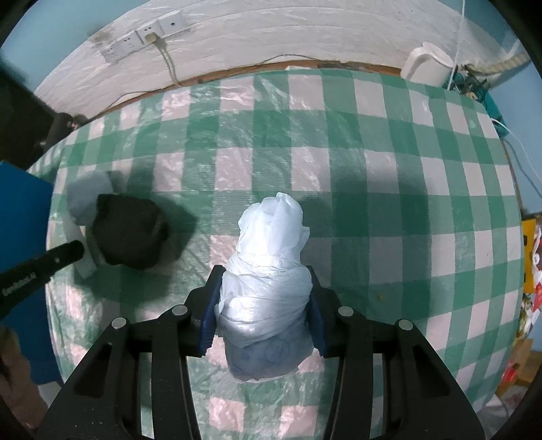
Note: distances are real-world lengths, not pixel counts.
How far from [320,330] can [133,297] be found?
0.160 meters

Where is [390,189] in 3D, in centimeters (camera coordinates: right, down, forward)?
(10.2, -2.4, 14.4)

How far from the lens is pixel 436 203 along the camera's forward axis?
13.4 centimetres

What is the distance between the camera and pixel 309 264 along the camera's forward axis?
0.471ft

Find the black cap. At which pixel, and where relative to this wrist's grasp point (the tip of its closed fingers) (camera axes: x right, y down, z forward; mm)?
(128,233), offset (-92, -27, -8)

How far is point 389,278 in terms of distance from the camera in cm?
13.3

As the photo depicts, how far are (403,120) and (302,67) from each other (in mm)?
652

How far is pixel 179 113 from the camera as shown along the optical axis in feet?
0.543

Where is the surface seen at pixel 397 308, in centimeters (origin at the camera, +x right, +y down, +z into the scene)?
(10.5, 6.9, 12.7)

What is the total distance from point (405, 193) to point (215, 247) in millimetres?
158

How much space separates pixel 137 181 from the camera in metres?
0.168

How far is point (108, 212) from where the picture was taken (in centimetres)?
12.1

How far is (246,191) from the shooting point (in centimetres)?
15.7

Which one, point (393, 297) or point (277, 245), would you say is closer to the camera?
point (277, 245)

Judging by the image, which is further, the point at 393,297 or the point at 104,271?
the point at 104,271

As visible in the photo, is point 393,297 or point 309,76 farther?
point 309,76

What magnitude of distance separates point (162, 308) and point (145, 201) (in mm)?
87

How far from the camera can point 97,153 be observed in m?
0.175
